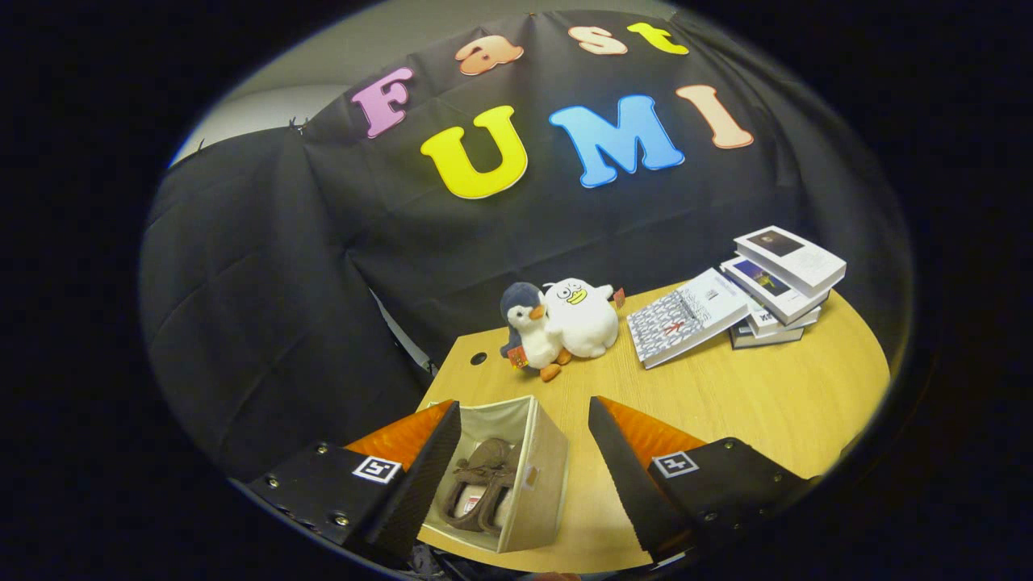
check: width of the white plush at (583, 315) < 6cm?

no

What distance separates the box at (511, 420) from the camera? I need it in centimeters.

36.1cm

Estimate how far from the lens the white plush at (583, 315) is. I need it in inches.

21.2in

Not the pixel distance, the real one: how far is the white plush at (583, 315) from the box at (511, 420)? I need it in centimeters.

28.4cm

